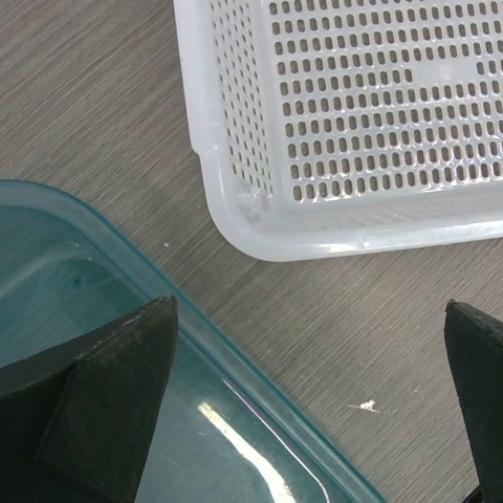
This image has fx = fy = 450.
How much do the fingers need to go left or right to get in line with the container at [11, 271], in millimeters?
Left 216 millimeters.

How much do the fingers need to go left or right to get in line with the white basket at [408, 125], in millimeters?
Right 72 millimeters.

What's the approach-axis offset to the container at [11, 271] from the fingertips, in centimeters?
11.4 centimeters.

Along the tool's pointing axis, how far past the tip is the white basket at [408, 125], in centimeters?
21.4 centimeters.

